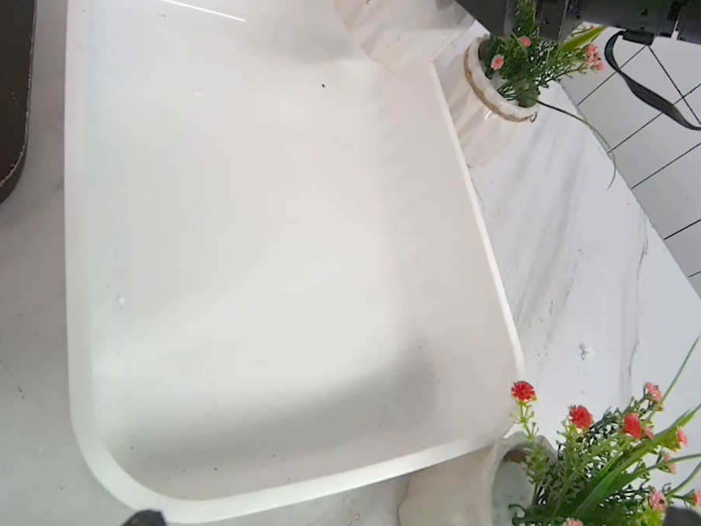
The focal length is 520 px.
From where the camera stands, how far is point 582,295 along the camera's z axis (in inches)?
19.98

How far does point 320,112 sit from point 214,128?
0.093m

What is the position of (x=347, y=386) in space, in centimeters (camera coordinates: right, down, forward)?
(0.1, 7.5, 34.5)

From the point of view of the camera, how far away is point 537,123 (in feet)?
1.948

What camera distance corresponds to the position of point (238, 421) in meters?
0.305

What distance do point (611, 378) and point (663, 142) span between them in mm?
344

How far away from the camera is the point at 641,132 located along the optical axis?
0.660 metres

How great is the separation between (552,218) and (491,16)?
0.304 m

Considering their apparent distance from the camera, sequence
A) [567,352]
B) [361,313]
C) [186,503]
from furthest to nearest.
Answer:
[567,352], [361,313], [186,503]

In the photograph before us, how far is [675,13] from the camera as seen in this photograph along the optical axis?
253 millimetres

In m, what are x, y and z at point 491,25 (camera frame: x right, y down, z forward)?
(0.080, -0.124, 0.278)

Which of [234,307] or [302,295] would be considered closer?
[234,307]

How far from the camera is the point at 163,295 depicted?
1.023ft

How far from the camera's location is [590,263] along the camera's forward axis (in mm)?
536

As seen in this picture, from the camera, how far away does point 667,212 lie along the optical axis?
66.7 centimetres

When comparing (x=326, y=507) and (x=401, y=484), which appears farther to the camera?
(x=401, y=484)

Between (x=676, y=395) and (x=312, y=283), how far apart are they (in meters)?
0.414

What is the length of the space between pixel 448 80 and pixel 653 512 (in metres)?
0.353

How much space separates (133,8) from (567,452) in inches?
15.22

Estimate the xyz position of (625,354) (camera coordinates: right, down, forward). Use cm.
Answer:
(28.0, 8.5, 50.3)

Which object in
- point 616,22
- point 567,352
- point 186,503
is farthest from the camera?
point 567,352

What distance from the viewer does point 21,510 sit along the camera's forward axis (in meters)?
0.250

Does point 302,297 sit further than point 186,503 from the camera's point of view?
Yes
